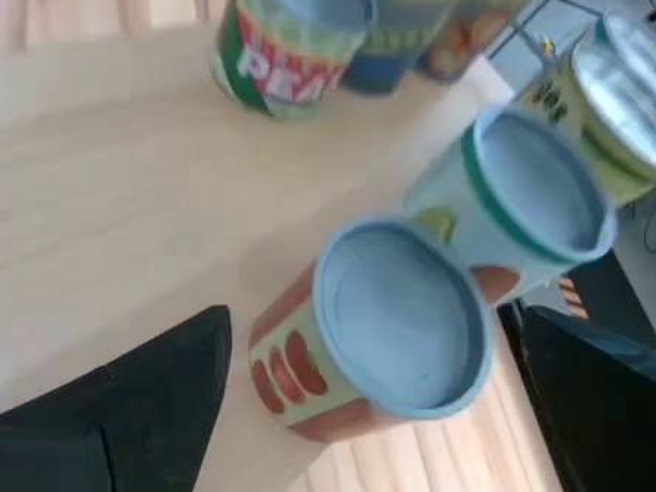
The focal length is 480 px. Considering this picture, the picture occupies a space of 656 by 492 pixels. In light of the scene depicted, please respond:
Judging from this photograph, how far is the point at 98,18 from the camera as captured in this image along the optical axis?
403 mm

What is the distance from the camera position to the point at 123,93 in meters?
0.209

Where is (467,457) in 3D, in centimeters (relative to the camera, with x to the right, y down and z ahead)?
(10.8, 16.3, 36.7)

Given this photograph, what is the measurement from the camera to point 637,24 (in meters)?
0.253

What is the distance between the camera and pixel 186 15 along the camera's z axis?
0.452 m

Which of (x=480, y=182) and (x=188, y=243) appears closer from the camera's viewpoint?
(x=480, y=182)

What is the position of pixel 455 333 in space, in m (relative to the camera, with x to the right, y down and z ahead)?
(0.042, 0.029, 0.156)

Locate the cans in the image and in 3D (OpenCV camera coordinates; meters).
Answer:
(386, 334), at (0.018, 0.027, 0.147)

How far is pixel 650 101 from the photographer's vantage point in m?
0.210

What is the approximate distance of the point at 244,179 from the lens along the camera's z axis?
21.9 centimetres

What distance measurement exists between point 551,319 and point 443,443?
0.303 meters

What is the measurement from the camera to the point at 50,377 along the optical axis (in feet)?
0.492

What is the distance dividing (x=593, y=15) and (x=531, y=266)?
425.6 cm

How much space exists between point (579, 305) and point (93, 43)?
1994 millimetres

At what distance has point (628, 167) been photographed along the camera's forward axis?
0.584 feet

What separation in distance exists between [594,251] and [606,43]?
12.7 cm

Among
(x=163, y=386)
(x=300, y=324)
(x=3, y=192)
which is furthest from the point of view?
(x=3, y=192)

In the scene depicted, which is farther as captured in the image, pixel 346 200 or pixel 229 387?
pixel 346 200
